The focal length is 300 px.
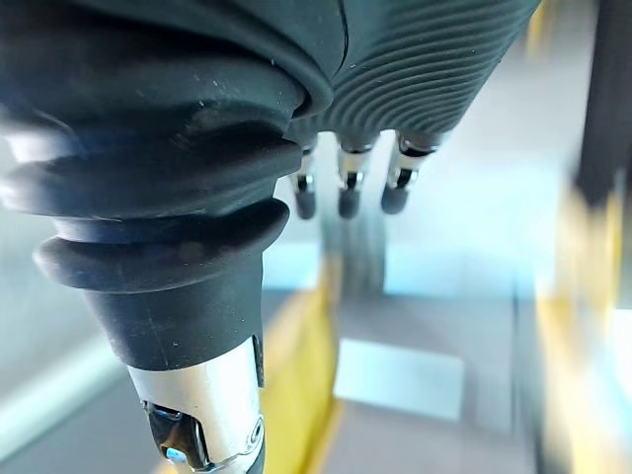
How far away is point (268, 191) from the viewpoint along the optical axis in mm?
70

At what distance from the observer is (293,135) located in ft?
0.33

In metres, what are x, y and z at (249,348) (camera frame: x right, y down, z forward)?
(-0.016, 0.026, 0.080)

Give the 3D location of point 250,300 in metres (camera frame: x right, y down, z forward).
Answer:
(-0.015, 0.013, 0.076)

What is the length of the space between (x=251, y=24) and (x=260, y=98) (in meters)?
0.01

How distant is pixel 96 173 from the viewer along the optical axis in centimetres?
4.4

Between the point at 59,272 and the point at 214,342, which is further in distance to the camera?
the point at 214,342

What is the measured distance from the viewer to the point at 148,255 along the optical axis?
0.06 m

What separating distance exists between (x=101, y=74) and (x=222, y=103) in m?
0.02

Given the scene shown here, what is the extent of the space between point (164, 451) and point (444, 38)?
0.12 meters

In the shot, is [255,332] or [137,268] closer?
[137,268]

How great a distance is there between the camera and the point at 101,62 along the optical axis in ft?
0.12

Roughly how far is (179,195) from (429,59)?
65 millimetres

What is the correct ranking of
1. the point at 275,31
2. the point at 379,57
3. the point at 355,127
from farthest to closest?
the point at 355,127 → the point at 379,57 → the point at 275,31

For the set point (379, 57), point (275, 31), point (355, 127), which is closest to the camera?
point (275, 31)

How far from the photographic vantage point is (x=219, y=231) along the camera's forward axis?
0.06 m

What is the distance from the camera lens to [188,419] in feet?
0.24

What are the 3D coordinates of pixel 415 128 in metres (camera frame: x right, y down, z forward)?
(0.039, -0.044, 0.107)

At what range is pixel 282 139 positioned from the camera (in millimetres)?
62

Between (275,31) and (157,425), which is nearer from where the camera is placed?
(275,31)

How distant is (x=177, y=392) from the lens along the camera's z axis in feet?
0.23

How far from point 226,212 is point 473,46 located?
0.216ft
